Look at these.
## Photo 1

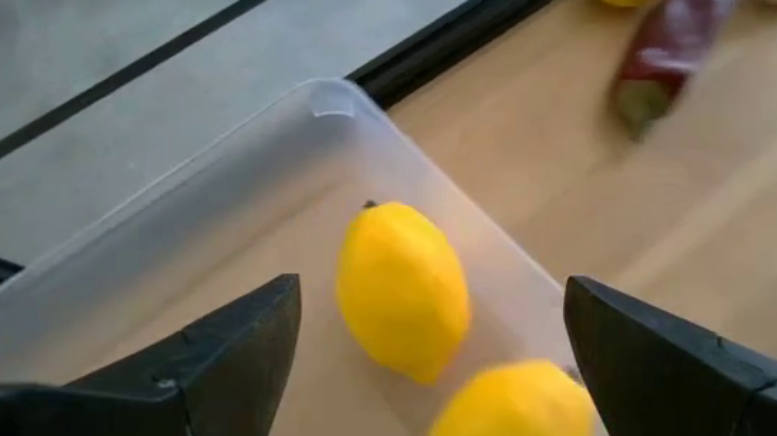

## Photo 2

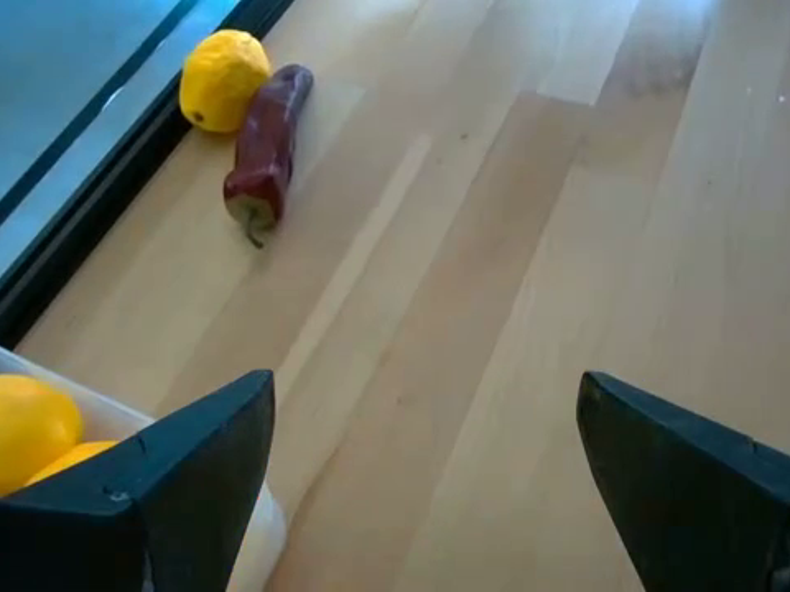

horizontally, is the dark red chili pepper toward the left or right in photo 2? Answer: left
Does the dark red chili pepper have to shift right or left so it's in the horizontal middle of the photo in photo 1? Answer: left
